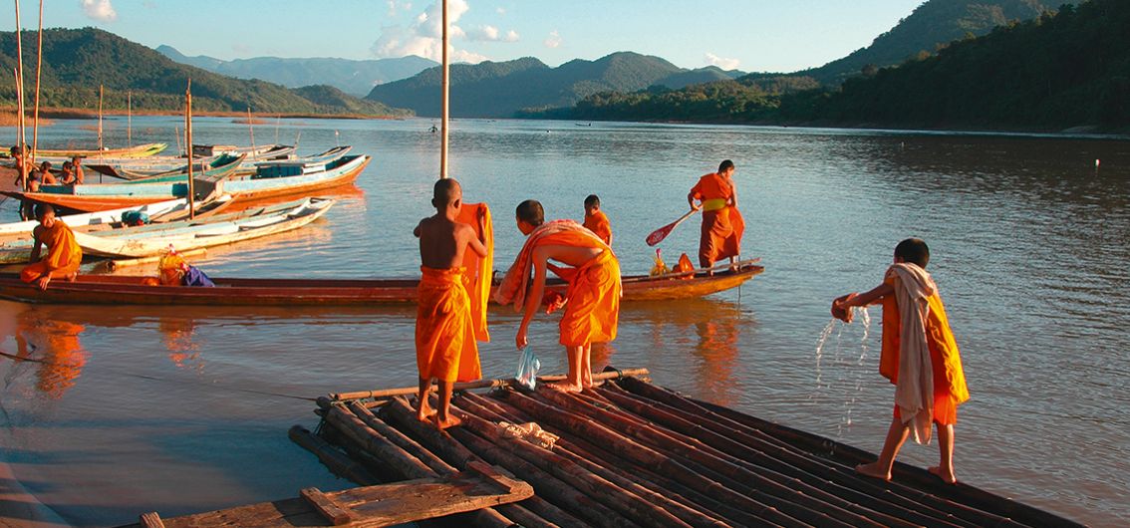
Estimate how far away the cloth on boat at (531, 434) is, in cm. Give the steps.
Endpoints: (497, 423), (558, 441)
True size ~ 38.8 cm
Size in pixels = sqrt((558 - 497)**2 + (441 - 423)**2) = 64 px
Focal length ~ 890 px
Depth = focal length * true size / size in pixels = 890 * 38.8 / 64 = 539.6 cm
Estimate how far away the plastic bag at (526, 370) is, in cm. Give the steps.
Endpoints: (532, 347), (522, 386)
True size ~ 28.7 cm
Size in pixels = sqrt((532 - 522)**2 + (386 - 347)**2) = 40 px
Depth = focal length * true size / size in pixels = 890 * 28.7 / 40 = 638.6 cm
